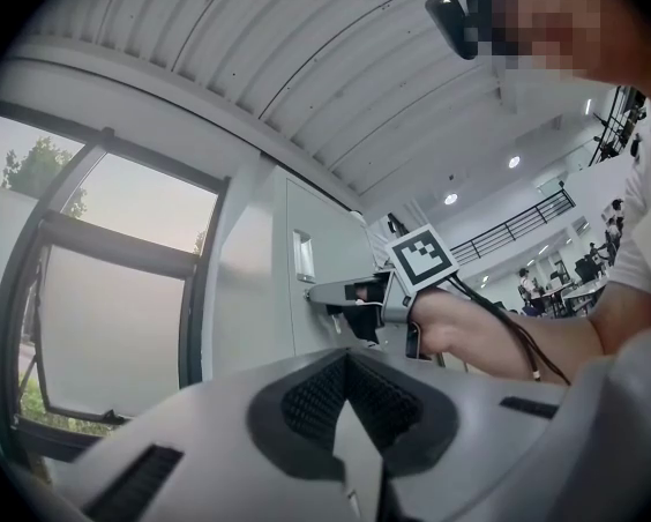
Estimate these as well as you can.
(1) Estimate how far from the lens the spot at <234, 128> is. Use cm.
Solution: The spot at <234, 128> sits about 89.9 cm away.
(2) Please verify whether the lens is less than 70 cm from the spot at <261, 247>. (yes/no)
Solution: yes
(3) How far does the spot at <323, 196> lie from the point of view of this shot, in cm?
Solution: That's 46.8 cm.
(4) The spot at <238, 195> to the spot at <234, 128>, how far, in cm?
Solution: It's about 54.2 cm.
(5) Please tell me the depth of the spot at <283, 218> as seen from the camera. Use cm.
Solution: 31.0 cm, roughly.
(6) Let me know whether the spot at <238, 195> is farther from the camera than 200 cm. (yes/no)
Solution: no
